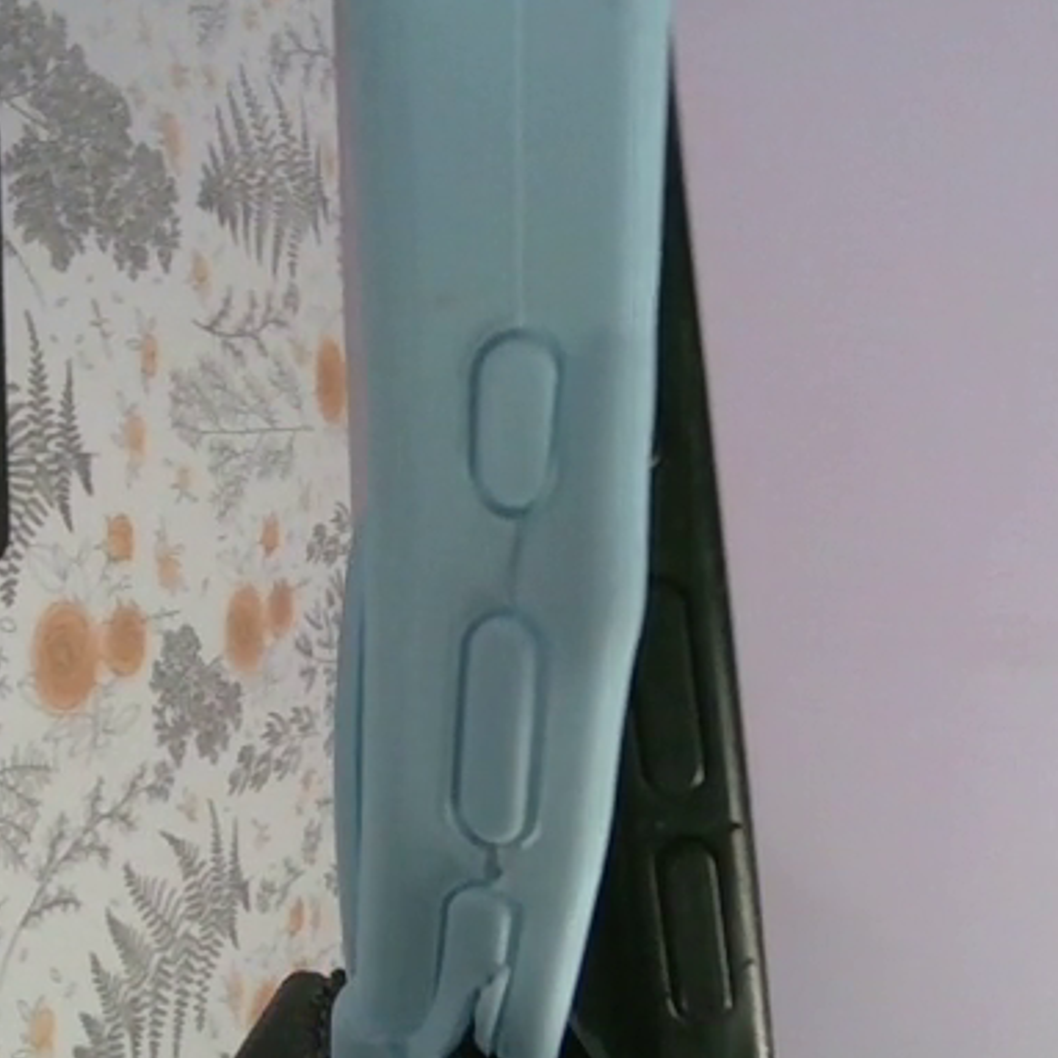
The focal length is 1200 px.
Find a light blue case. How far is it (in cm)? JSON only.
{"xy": [498, 31], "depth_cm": 4.5}
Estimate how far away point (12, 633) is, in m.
0.400
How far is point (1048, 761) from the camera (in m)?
0.661
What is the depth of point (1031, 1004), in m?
0.680
